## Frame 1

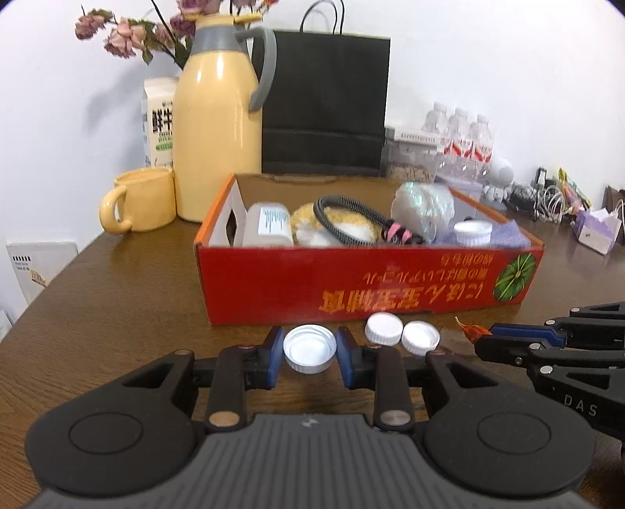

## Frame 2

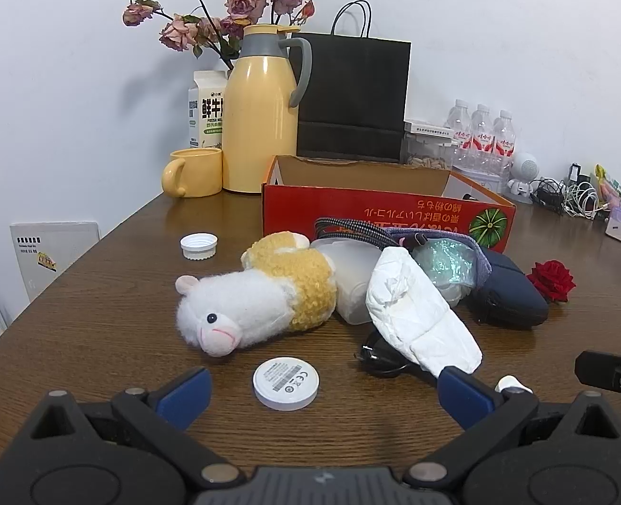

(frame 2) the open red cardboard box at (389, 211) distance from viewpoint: 40.7 cm.
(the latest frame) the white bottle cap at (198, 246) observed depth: 36.5 cm.
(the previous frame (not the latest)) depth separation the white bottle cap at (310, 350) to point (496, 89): 40.8 cm.
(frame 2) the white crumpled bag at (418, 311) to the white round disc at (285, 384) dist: 10.6 cm.
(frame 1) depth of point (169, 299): 24.4 cm.
